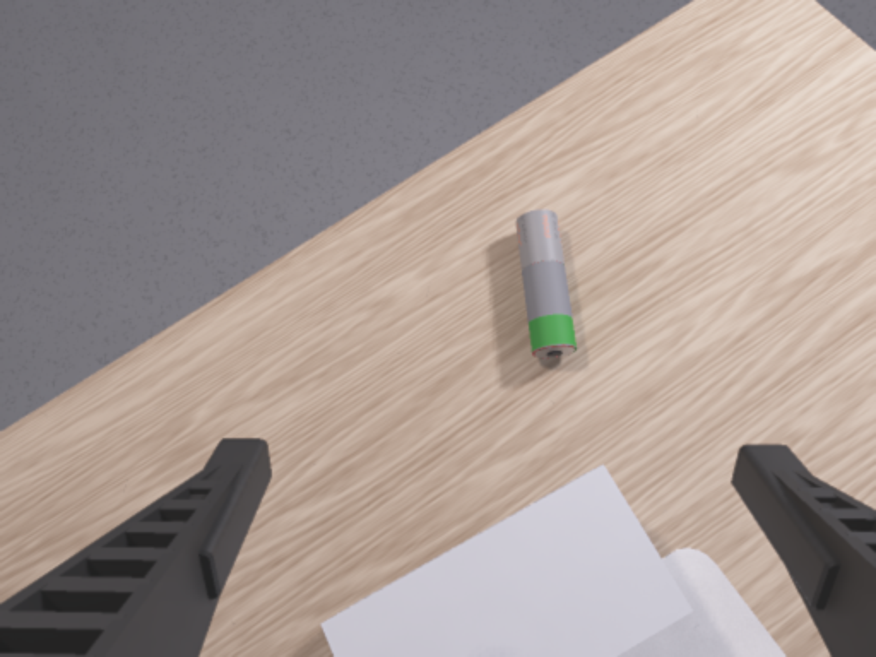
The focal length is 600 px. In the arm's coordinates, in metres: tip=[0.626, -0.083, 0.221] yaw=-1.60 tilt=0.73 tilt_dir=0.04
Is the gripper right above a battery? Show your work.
Battery: at (544, 284)
Spot straight below the gripper: (494, 493)
Error right in the image: about 0.025 m
Error up in the image: about 0.094 m
Image right, in the arm's axes = (cos(yaw), sin(yaw)) = (cos(-1.60), sin(-1.60)) = (-0.029, -1.000)
Image up, in the arm's axes = (-sin(yaw), cos(yaw)) = (1.000, -0.029)
Move = error right * image right + error up * image up = 0.025 * (-0.029, -1.000) + 0.094 * (1.000, -0.029) = (0.093, -0.028) m
Target = tip + move = (0.626, -0.083) + (0.093, -0.028) = (0.719, -0.111) m
Distance to move = sqrt(0.093^2 + (-0.028)^2) = 0.097 m
Lined up (within 0.02 m)? 0.097 >= 0.02, so no
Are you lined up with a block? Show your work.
Block: at (526, 587)
Spot straight below the gripper: (494, 493)
Error right in the image: about 0.010 m
Error up in the image: about -0.034 m
Image right, in the arm's axes = (cos(yaw), sin(yaw)) = (cos(-1.60), sin(-1.60)) = (-0.029, -1.000)
Image up, in the arm's axes = (-sin(yaw), cos(yaw)) = (1.000, -0.029)
Move = error right * image right + error up * image up = 0.010 * (-0.029, -1.000) + (-0.034) * (1.000, -0.029) = (-0.034, -0.009) m
Target = tip + move = (0.626, -0.083) + (-0.034, -0.009) = (0.592, -0.092) m
Distance to move = sqrt((-0.034)^2 + (-0.009)^2) = 0.035 m
Lined up (within 0.02 m)? 0.035 >= 0.02, so no
